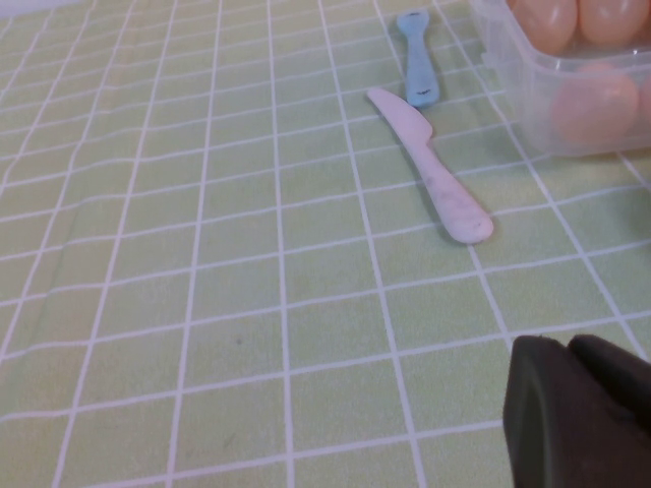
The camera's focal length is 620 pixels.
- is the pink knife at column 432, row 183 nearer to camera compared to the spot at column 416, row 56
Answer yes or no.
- yes
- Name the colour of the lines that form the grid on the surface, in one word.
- White
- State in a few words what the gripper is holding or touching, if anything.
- Nothing visible
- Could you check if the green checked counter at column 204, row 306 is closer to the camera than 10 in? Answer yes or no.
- no
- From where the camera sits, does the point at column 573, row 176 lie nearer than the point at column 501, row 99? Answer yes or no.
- yes
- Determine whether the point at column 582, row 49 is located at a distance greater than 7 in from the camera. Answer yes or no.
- yes
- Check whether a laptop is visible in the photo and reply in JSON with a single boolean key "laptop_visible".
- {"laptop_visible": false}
